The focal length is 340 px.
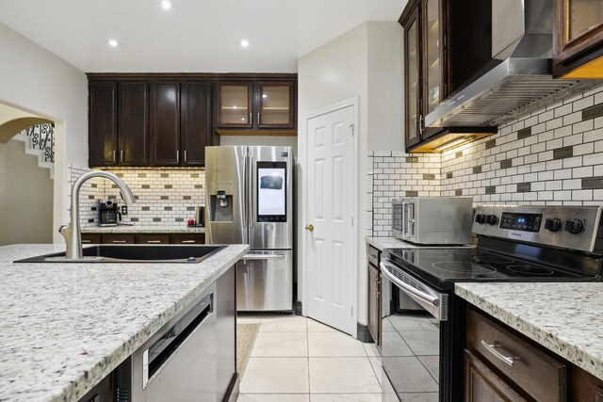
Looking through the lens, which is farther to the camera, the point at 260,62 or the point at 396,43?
the point at 260,62

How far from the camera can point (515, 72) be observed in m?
1.26

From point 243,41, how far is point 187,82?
1.10 metres

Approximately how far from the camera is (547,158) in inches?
65.3

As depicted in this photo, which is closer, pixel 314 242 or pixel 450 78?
pixel 450 78

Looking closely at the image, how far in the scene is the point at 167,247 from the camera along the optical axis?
1.92 meters

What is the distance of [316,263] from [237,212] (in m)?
0.95

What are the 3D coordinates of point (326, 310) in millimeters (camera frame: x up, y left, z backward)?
(-1034, -236, -3178)

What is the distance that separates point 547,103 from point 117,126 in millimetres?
4110

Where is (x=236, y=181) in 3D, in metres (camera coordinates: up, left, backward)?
(0.20, 0.67, -3.45)

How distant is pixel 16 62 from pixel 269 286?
3.11 metres

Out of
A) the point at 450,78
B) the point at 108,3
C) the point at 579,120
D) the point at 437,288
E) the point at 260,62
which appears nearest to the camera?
the point at 437,288

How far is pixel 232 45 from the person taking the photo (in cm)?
327

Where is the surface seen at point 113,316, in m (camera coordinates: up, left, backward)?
(-0.24, 0.39, -0.70)

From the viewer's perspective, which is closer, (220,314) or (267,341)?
(220,314)

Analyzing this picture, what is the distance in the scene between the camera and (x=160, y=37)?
3.14 m

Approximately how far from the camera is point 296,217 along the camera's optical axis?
3.61m

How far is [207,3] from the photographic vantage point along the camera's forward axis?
2.61 metres

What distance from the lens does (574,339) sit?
66 centimetres

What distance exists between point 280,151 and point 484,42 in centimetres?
199

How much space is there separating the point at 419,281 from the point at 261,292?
92.4 inches

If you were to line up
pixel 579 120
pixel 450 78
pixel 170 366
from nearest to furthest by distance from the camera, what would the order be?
pixel 170 366, pixel 579 120, pixel 450 78

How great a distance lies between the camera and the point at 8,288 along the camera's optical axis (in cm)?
94
